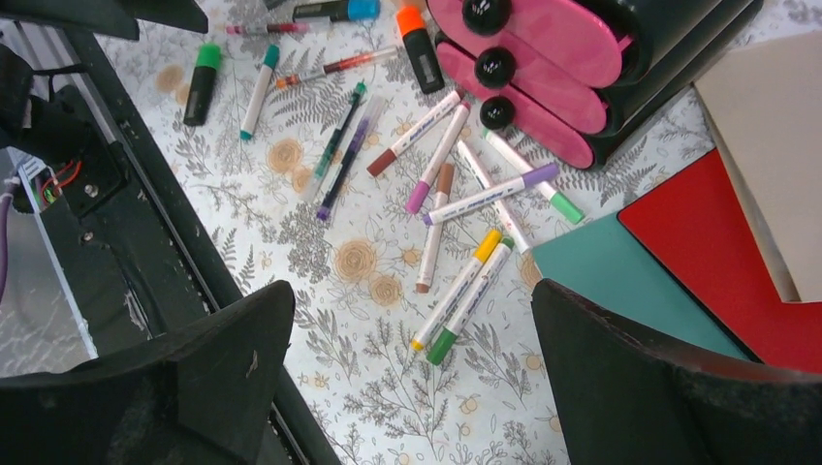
> How much lateral travel brings the tool tip in line with the green marker at pixel [475, 293]?
right by 0.051 metres
> Ignoring left-right and up-down, how far ahead of the fingers along the gripper's pointing direction is the green marker at pixel [475, 293]?
0.107 metres
